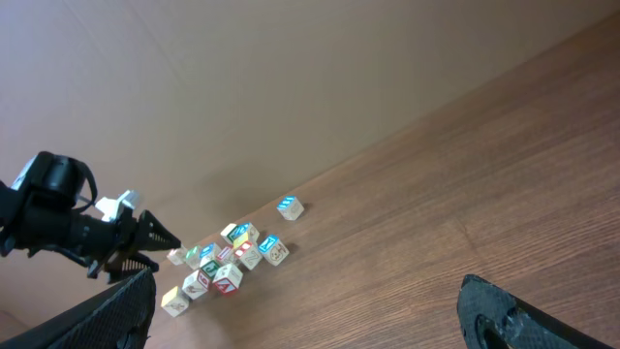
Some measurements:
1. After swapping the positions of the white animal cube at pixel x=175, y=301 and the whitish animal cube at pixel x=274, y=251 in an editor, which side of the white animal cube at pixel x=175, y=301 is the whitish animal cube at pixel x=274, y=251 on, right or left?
left
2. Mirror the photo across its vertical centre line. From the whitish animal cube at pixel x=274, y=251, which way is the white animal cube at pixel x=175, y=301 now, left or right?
right
